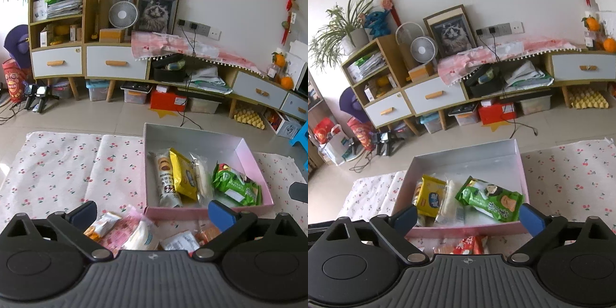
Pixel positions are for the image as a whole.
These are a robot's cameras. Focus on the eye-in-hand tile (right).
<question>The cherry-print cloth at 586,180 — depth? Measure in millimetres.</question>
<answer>About 273 millimetres from the camera.</answer>
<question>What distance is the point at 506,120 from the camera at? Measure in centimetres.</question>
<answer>Roughly 108.7 centimetres from the viewpoint.</answer>
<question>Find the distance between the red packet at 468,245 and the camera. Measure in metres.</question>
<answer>Somewhere near 0.224 metres.</answer>
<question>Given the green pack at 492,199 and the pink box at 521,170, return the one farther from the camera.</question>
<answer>The pink box is farther.</answer>
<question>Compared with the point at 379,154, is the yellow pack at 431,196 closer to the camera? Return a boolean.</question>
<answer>True</answer>
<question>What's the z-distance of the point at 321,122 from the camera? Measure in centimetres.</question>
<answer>Approximately 134.9 centimetres.</answer>
